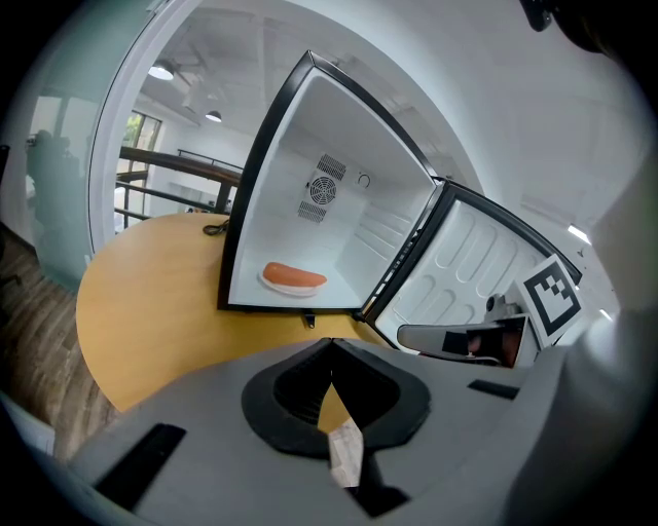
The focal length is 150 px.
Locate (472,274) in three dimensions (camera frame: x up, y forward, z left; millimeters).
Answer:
(-29, 282, -328)

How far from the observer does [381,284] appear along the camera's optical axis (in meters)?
0.449

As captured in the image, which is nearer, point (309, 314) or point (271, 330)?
point (271, 330)

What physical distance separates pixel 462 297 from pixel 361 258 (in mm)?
311

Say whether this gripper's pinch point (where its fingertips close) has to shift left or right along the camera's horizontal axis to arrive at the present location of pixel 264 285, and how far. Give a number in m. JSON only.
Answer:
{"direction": "left", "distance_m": 0.157}

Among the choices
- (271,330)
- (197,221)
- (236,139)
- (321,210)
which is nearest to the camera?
(271,330)

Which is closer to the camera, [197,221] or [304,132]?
[304,132]

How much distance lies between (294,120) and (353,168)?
0.221 metres

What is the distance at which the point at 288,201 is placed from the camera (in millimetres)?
413

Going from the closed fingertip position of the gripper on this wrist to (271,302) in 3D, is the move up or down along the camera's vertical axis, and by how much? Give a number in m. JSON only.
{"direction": "down", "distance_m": 0.035}

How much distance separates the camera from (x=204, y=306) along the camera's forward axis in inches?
10.85

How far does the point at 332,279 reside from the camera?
0.523 meters

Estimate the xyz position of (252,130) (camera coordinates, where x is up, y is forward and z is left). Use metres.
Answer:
(2.841, 2.543, 1.670)

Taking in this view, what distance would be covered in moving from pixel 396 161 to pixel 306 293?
392mm

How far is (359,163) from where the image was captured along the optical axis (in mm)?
430

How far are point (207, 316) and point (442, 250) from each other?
0.550 metres

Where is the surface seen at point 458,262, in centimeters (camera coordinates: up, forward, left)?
(-0.1, 30.5, -30.2)

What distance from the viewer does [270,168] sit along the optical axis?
1.134ft

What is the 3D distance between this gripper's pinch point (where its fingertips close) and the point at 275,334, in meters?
0.262

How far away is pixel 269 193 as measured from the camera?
37.9 centimetres

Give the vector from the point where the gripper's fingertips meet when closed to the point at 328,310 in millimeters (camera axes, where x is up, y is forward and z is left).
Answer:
(-79, 300, 12)

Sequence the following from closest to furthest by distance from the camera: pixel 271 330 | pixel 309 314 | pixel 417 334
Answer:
pixel 417 334, pixel 271 330, pixel 309 314

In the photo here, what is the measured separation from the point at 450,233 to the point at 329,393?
1.432ft

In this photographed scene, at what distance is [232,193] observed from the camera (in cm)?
80.7

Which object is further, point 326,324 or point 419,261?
point 326,324

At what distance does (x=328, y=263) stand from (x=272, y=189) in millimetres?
334

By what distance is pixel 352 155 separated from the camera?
398 millimetres
